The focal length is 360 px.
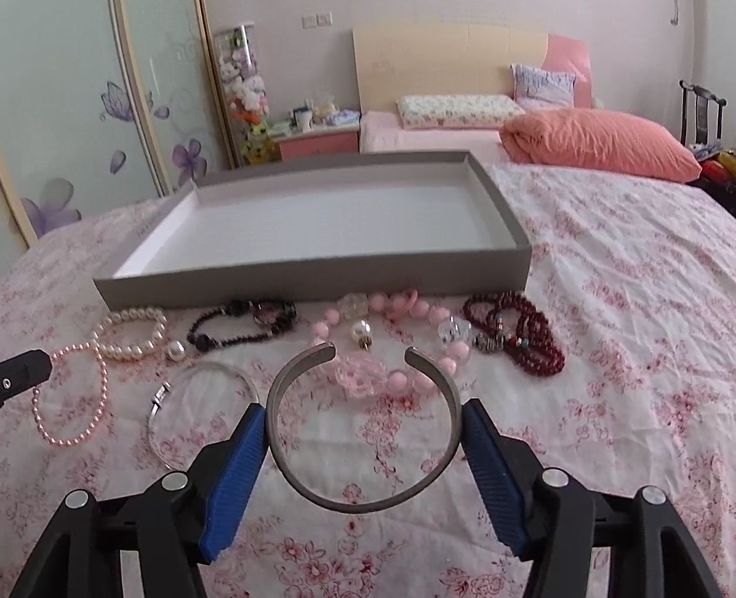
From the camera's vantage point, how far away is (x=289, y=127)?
1.878 meters

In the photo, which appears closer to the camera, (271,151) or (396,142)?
(396,142)

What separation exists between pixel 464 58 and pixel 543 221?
199.8 centimetres

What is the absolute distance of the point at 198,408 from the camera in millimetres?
176

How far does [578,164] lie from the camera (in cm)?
94.6

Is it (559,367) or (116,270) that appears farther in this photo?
(116,270)

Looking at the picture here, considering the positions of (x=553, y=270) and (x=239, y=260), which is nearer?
(x=553, y=270)

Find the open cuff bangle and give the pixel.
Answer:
(361,498)

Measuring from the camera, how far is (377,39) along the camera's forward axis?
169.1 cm

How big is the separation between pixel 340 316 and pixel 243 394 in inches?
3.00

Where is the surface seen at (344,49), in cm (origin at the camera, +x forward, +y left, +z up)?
(177.8, 13.3, 147.8)

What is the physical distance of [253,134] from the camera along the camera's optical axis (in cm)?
189.9

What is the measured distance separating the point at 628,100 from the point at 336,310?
2811 mm

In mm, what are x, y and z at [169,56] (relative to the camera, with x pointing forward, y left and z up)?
(1326, 996, 1242)

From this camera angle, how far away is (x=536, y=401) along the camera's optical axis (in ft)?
0.526

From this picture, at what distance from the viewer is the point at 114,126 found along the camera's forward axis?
1.066m

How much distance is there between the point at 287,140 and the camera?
71.73 inches

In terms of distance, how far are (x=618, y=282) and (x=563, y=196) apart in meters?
0.154
